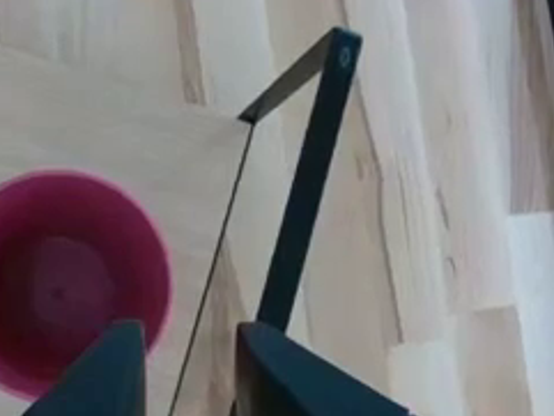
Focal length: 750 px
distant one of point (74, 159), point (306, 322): point (306, 322)
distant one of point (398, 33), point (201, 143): point (398, 33)
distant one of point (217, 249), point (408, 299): point (408, 299)
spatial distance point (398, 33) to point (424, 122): 6 cm
